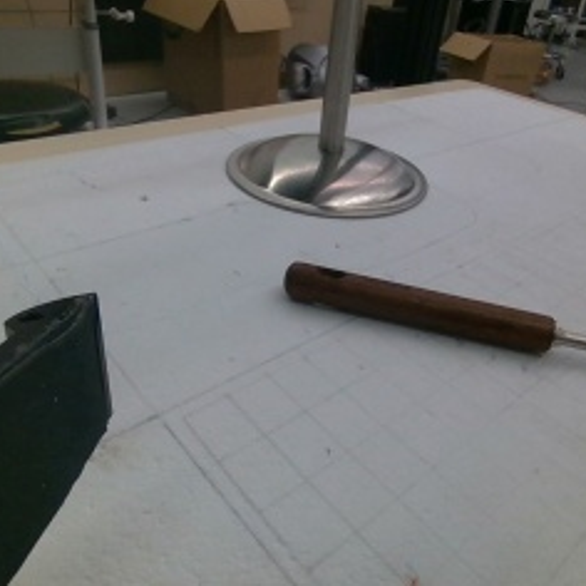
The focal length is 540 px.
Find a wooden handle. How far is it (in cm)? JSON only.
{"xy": [463, 319], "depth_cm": 24.9}
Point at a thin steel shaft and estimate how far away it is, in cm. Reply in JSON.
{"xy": [338, 70], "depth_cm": 36.0}
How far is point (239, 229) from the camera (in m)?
0.318
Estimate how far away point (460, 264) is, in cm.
31.2
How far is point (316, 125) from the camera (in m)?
0.497
